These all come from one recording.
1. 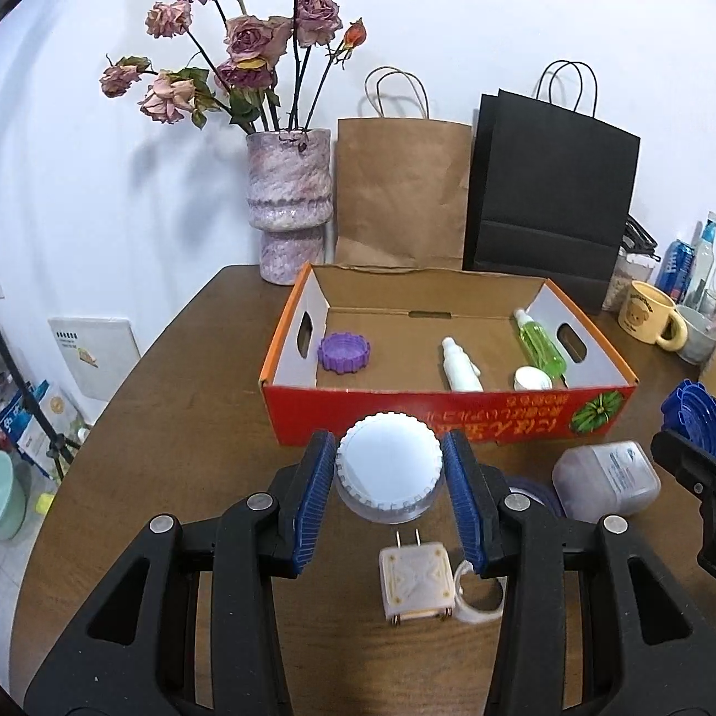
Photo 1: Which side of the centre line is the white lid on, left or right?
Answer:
right
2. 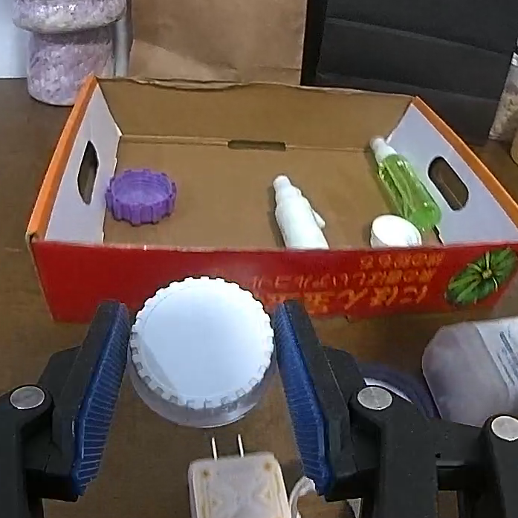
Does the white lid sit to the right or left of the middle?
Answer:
right
